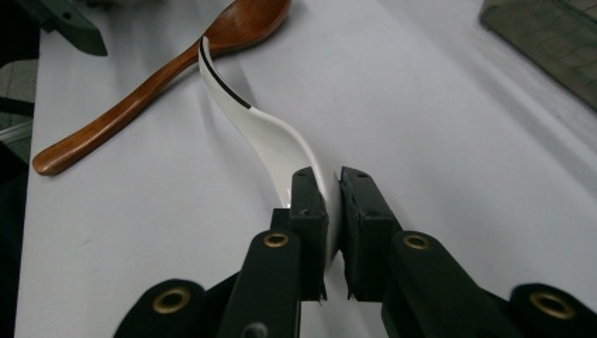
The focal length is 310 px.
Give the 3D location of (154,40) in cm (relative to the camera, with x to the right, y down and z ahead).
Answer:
(-10.1, -9.0, 21.3)

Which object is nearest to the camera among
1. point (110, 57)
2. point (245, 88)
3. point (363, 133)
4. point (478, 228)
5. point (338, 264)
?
point (338, 264)

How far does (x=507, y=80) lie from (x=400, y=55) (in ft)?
0.180

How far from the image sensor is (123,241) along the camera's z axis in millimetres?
140

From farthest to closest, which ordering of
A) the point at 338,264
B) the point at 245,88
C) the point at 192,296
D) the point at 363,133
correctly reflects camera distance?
the point at 245,88 > the point at 363,133 > the point at 338,264 > the point at 192,296

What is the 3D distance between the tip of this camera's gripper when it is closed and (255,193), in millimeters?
40

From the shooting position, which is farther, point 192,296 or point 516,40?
point 516,40

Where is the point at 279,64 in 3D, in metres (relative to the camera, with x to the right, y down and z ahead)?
(-0.011, -0.063, 0.183)

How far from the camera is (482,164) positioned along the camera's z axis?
133 mm

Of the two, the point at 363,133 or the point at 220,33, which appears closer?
the point at 363,133

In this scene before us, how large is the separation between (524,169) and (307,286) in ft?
0.367

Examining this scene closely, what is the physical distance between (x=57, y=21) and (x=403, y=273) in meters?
0.166

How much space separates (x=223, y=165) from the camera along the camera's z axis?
0.500 feet

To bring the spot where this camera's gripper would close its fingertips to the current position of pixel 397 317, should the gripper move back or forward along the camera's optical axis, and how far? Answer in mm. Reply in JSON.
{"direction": "back", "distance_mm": 46}

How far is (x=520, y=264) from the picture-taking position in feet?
0.367

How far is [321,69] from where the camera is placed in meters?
0.175

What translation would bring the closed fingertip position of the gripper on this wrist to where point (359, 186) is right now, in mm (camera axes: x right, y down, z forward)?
(9, -1, -23)

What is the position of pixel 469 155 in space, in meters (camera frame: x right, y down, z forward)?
(0.076, -0.006, 0.136)

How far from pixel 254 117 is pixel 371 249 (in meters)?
0.076

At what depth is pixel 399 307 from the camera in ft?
0.218

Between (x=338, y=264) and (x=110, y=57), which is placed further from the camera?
(x=110, y=57)

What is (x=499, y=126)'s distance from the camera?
14.1 centimetres

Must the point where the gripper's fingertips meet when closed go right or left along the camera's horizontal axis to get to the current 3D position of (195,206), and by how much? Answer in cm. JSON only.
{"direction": "left", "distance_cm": 5.7}

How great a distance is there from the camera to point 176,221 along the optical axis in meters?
0.141

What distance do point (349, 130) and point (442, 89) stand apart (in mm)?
53

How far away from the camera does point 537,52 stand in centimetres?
14.8

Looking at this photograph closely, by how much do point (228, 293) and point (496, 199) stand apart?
0.114 metres
